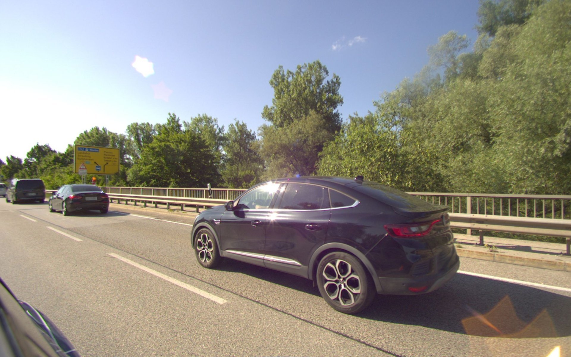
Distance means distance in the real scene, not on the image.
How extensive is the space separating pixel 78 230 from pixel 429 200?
404 inches

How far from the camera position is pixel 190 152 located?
32.7 metres

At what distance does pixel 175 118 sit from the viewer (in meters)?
32.5

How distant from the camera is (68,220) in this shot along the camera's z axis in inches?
473

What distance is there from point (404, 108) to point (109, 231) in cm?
1103

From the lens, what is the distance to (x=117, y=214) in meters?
14.5

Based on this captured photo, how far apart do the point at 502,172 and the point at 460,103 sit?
4.23 metres

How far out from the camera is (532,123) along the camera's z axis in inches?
346

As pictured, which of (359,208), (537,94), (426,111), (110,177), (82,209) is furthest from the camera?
(110,177)

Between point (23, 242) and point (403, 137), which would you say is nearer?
point (23, 242)

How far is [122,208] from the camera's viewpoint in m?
17.2

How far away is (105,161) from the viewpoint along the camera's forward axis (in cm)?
2968

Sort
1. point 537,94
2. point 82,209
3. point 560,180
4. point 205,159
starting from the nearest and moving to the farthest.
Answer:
point 537,94, point 560,180, point 82,209, point 205,159

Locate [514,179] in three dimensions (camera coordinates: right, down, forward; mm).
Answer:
(7602, 52, 9665)

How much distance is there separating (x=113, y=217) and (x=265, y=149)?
2564cm

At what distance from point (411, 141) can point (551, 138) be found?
3676mm

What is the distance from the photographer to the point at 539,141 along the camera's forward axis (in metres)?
9.18

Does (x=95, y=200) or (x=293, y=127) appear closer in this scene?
(x=95, y=200)

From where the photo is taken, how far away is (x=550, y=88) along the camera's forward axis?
328 inches

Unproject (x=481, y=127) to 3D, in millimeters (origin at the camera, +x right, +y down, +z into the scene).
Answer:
(8900, -2164, 13192)

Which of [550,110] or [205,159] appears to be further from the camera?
[205,159]

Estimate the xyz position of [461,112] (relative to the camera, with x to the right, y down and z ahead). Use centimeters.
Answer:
(840, -298, 1385)

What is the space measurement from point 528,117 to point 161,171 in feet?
87.6
